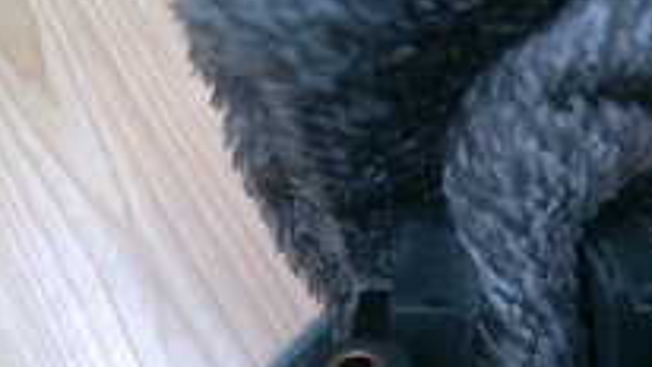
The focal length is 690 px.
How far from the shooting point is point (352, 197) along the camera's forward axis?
0.095 metres

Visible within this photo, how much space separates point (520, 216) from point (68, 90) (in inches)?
5.37

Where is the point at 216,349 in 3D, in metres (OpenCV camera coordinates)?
(-0.021, 0.034, 0.144)

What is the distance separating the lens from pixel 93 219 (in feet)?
0.539

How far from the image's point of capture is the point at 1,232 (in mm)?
167

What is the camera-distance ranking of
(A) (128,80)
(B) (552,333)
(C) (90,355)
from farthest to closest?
(A) (128,80) > (C) (90,355) > (B) (552,333)

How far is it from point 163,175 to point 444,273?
0.332ft

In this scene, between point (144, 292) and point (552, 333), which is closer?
point (552, 333)

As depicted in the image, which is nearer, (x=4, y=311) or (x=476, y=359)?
(x=476, y=359)

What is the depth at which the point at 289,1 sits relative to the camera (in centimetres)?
8.7

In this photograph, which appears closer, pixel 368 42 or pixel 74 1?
pixel 368 42

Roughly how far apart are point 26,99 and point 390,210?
0.122m

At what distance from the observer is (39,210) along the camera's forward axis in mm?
168

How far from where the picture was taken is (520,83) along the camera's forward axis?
0.084m

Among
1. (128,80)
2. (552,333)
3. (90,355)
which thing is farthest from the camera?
(128,80)

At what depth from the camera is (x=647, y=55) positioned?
3.11 inches

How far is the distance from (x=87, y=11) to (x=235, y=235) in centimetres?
8.2

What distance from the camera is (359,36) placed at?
8.7 centimetres

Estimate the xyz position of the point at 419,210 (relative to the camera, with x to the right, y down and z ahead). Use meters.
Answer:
(0.013, 0.004, 0.095)

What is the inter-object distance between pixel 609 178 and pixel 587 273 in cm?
1.3

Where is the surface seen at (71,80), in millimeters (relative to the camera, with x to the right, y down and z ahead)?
(-61, -25, 186)

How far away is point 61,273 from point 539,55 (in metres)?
0.117

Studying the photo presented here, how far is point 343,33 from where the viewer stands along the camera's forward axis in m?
0.086
